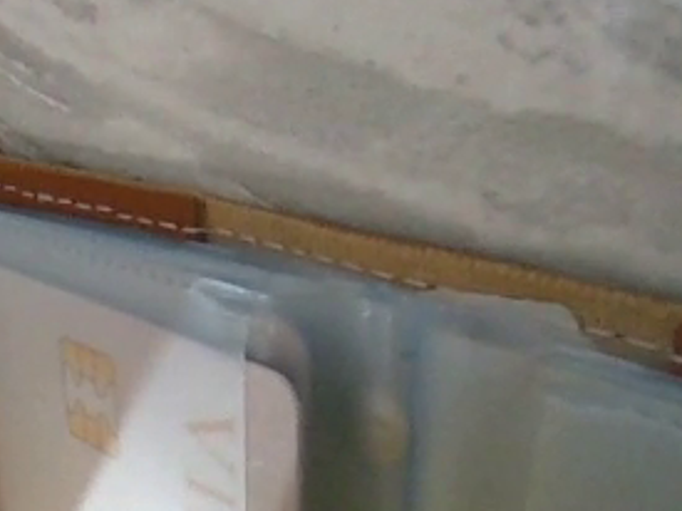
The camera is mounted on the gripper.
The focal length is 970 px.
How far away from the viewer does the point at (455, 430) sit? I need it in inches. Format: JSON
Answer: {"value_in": 3}
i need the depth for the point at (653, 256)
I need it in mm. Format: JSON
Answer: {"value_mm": 68}
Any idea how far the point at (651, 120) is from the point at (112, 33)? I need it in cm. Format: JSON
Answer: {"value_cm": 5}
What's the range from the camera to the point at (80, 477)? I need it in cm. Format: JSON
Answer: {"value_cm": 10}
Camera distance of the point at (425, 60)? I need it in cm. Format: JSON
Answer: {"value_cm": 8}
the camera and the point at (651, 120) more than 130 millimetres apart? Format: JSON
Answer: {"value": false}
